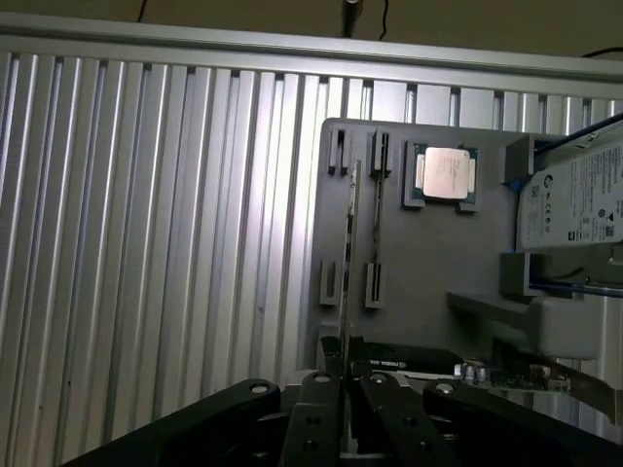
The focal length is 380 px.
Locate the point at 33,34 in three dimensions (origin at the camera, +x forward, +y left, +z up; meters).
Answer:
(0.352, 0.257, 0.189)

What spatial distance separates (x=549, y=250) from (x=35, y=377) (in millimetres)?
426

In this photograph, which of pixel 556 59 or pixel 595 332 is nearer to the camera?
pixel 595 332

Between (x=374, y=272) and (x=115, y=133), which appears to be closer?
(x=374, y=272)

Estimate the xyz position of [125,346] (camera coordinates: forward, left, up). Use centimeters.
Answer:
(32.6, 15.9, -9.3)

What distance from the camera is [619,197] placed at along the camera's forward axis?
0.22 metres

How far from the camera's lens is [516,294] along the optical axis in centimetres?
29.6

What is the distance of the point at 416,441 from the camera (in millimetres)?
76

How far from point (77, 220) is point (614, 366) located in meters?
0.48

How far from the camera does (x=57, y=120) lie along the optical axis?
33.8 cm

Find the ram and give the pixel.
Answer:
(348, 244)

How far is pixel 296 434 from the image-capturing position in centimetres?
8.0

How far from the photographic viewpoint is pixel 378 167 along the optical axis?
30.6 centimetres

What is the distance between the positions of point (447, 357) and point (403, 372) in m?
0.04

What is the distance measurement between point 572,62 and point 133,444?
43.2 centimetres

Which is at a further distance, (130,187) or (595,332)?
(130,187)

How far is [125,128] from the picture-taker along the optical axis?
338mm

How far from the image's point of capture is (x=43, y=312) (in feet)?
1.07
